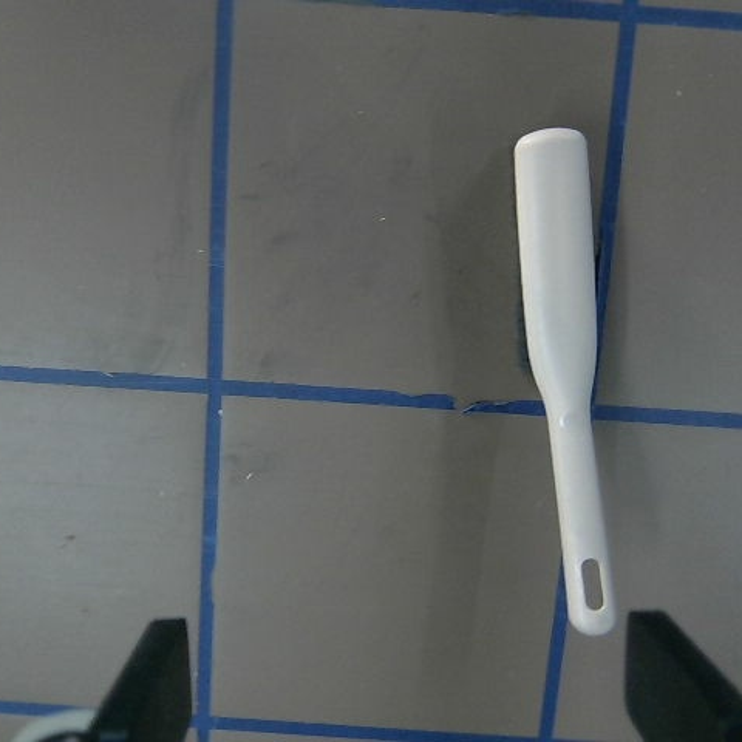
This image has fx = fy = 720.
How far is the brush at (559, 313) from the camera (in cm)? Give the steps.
Real size ≈ 27.0 cm
Edge pixels: (549, 129), (578, 630)
Size in the image = √((578 − 549)² + (630 − 129)²) = 502 px
Depth = focal length × real size / size in the image = 720 × 27.0 / 502 = 38.7 cm
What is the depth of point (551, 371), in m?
0.40
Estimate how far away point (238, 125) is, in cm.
42.9
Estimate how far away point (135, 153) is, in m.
0.43
